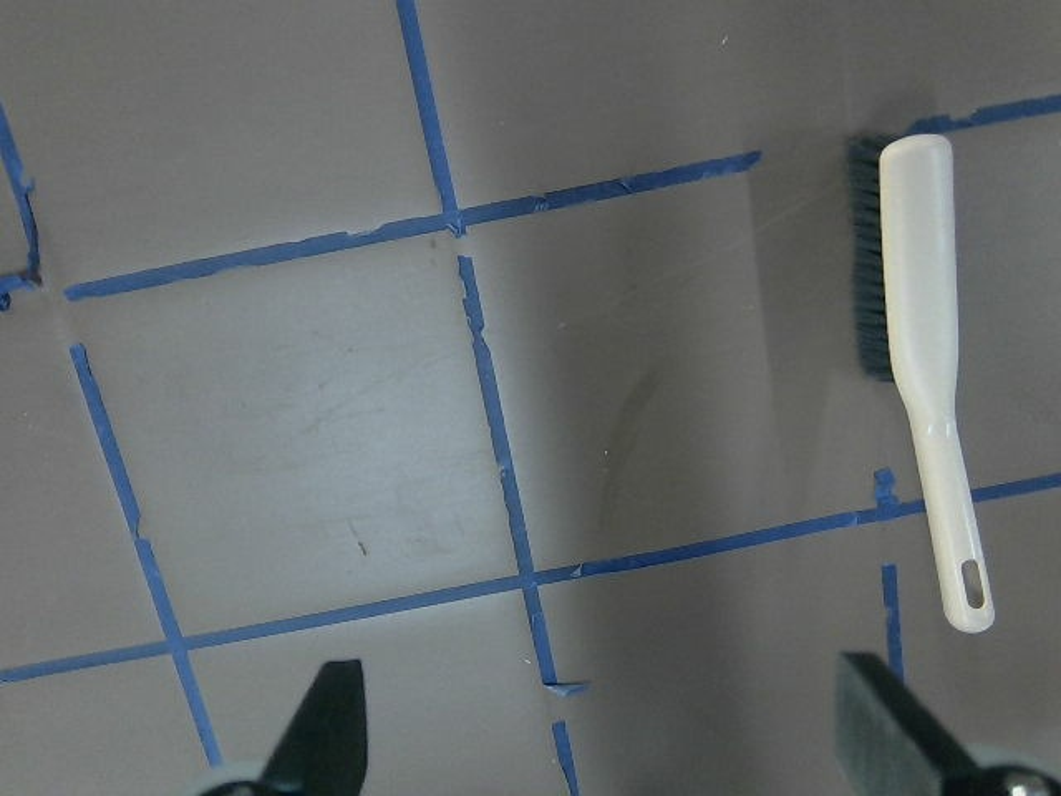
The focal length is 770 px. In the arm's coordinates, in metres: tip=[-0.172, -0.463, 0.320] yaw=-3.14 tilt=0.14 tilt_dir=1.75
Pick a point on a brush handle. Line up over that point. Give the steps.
Brush handle: pixel (919, 161)
Going straight down, the gripper lands at: (541, 365)
Error right in the picture ~ 0.200 m
Error up in the picture ~ 0.119 m
Picture right, in the arm's axes = (cos(yaw), sin(yaw)) = (cos(-3.14), sin(-3.14)) = (-1.000, -0.002)
Picture up, in the arm's axes = (-sin(yaw), cos(yaw)) = (0.002, -1.000)
Move = error right * picture right + error up * picture up = 0.200 * (-1.000, -0.002) + 0.119 * (0.002, -1.000) = (-0.200, -0.119) m
New position = tip + move = (-0.172, -0.463) + (-0.200, -0.119) = (-0.372, -0.582) m
Distance to move = sqrt((-0.200)**2 + (-0.119)**2) = 0.233 m
Lined up before moving (within 0.02 m)? 0.233 >= 0.02, so no
